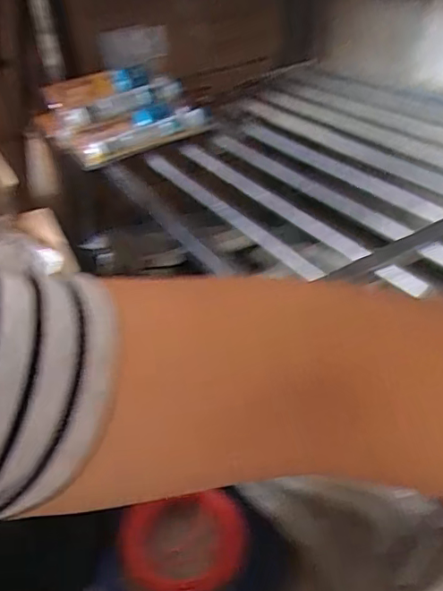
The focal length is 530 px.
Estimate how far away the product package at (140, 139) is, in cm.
93.0
